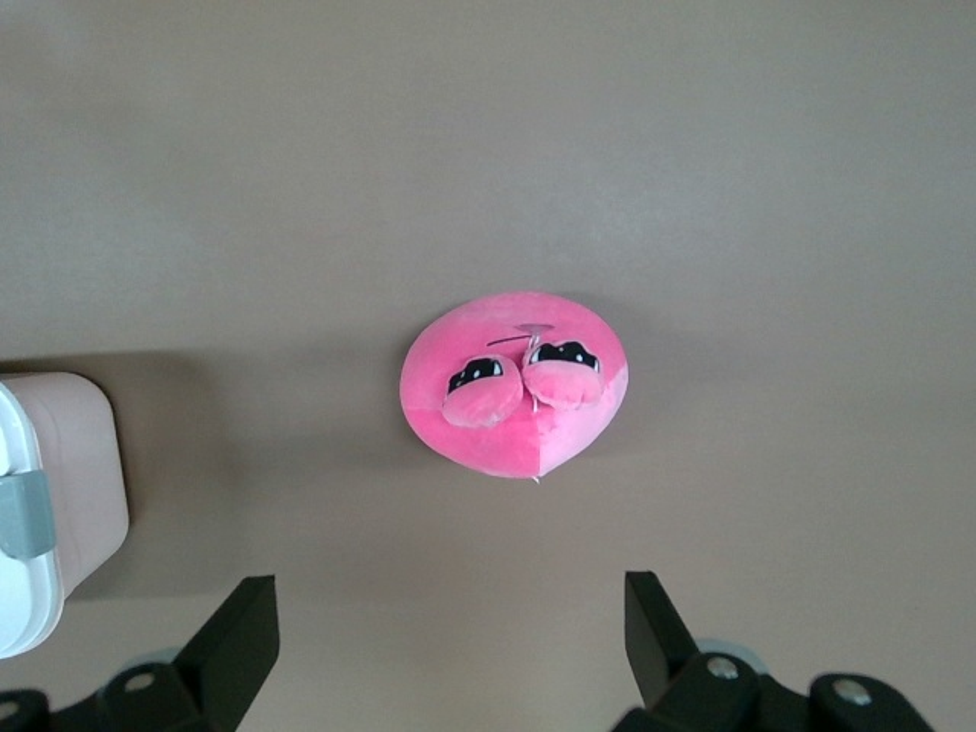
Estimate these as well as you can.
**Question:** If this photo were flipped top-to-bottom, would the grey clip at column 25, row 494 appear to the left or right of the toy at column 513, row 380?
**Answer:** left

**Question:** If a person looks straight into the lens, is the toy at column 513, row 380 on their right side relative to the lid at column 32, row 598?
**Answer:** no

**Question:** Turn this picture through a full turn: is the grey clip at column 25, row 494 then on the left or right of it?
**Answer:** left

